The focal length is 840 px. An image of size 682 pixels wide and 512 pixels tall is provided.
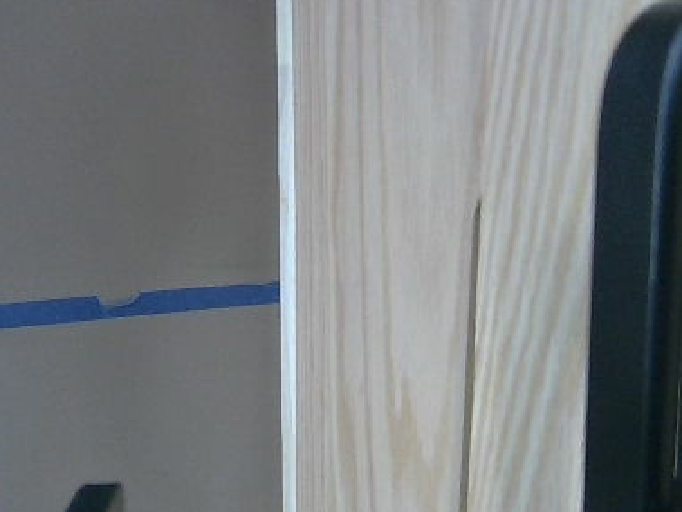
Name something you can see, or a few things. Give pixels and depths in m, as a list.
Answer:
- bar [626,323]: 0.126 m

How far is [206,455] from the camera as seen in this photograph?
35.4cm

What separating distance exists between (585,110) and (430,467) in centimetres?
12.0

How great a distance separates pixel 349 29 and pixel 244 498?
20.3cm

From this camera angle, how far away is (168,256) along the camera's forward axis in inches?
13.15

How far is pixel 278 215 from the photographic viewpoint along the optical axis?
0.353 metres

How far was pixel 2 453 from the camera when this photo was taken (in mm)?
317

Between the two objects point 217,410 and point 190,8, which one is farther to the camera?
point 217,410

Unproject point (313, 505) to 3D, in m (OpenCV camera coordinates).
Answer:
(-0.012, 0.103, 0.342)

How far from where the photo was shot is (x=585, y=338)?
196 millimetres

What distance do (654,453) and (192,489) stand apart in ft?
0.862

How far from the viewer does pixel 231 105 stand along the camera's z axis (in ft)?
1.104

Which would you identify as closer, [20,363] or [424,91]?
[424,91]

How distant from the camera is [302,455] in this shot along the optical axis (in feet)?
1.143

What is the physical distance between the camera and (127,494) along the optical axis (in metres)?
0.341

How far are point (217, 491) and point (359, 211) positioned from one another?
149mm

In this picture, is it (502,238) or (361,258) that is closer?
(502,238)

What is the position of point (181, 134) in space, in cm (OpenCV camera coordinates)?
(-6.2, -4.7, 32.9)
